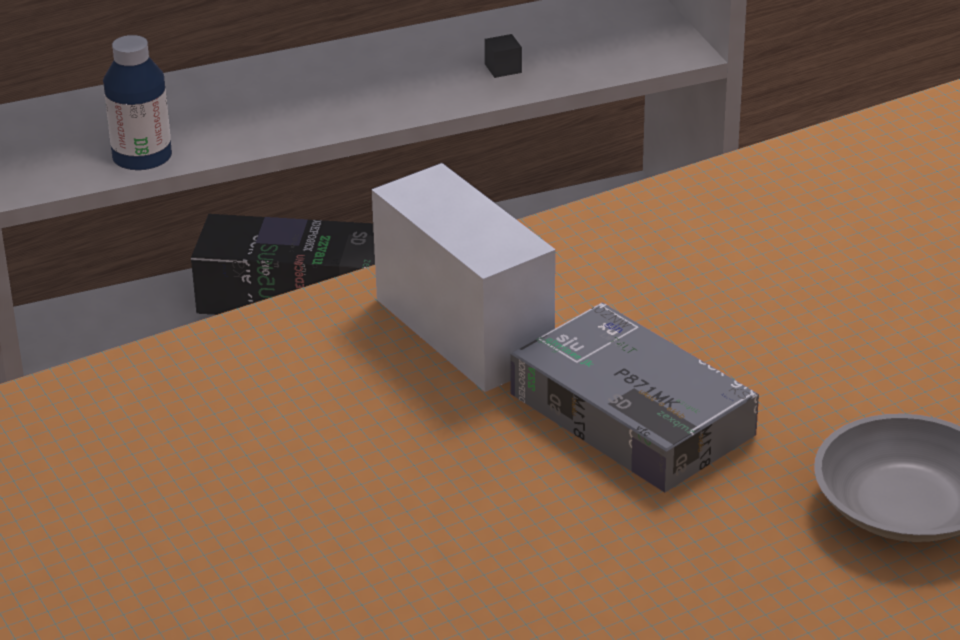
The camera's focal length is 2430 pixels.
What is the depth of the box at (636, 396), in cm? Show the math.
Actual span ~ 9.8 cm
Edge pixels: (541, 337), (726, 452)
Span in the image = sqrt((726 - 541)**2 + (452 - 337)**2) = 218 px
Distance from the camera = focal length * actual span / span in the image = 2430 * 9.8 / 218 = 109.2 cm
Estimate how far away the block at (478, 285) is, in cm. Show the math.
Actual span ~ 10.2 cm
Edge pixels: (372, 195), (539, 337)
Span in the image = sqrt((539 - 372)**2 + (337 - 195)**2) = 219 px
Distance from the camera = focal length * actual span / span in the image = 2430 * 10.2 / 219 = 113.2 cm
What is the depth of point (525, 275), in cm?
105.9
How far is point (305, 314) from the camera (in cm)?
113.1
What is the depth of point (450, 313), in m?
1.082
